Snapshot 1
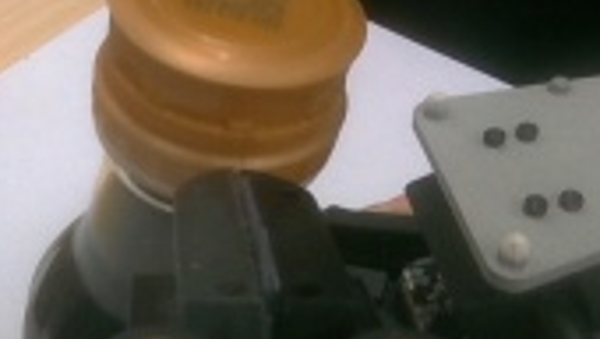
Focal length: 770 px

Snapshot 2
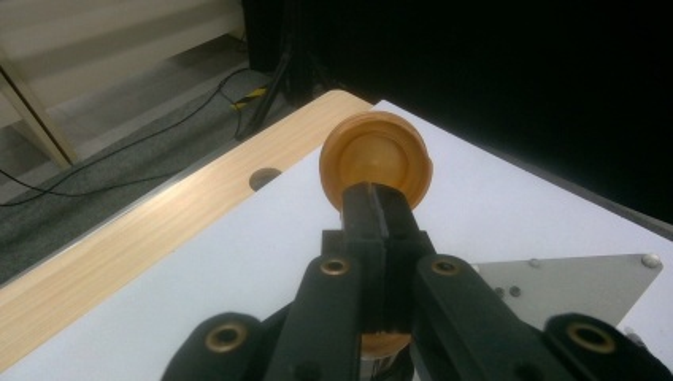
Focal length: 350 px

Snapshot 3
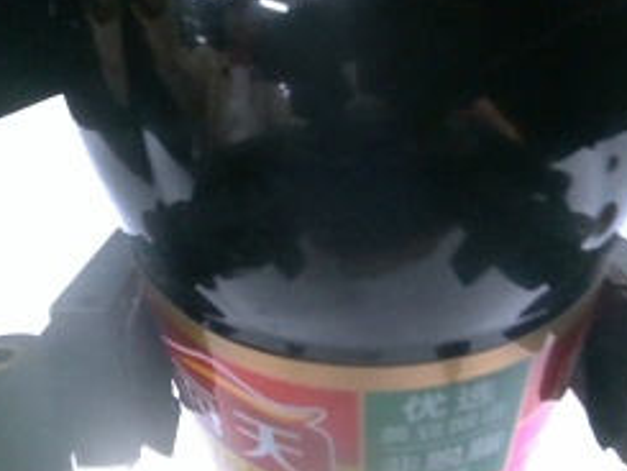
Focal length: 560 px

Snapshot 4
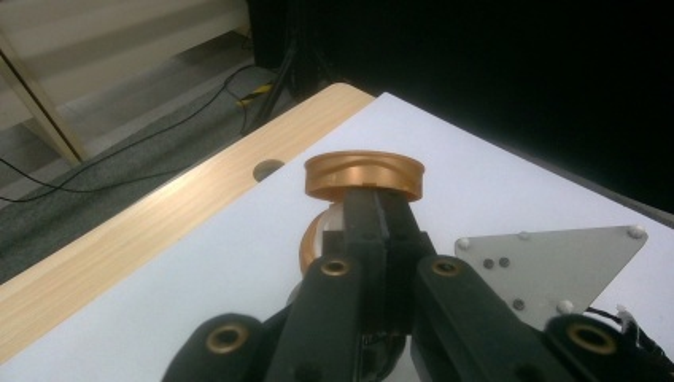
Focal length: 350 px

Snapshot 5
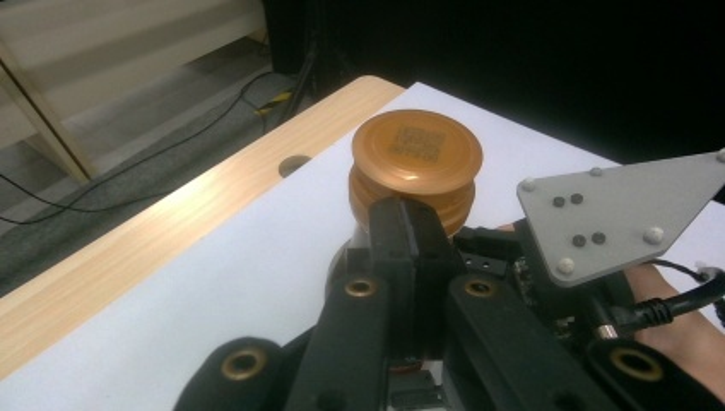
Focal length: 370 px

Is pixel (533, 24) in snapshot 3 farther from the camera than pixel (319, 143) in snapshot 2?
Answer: no
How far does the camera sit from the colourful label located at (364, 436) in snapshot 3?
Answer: approximately 0.069 meters
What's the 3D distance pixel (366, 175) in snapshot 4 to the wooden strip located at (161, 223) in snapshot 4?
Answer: approximately 0.379 meters
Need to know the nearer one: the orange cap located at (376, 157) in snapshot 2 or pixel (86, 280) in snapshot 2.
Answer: the orange cap located at (376, 157) in snapshot 2
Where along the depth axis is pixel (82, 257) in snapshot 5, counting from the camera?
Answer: approximately 0.387 meters
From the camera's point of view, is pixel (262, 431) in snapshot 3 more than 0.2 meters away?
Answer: no
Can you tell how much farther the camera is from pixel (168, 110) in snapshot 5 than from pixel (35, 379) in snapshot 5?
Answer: approximately 1.372 meters
